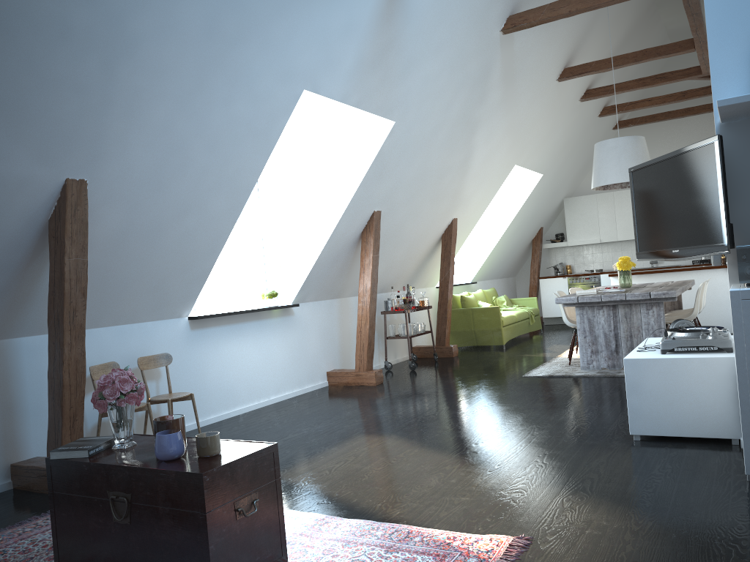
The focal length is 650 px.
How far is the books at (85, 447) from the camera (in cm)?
282.7
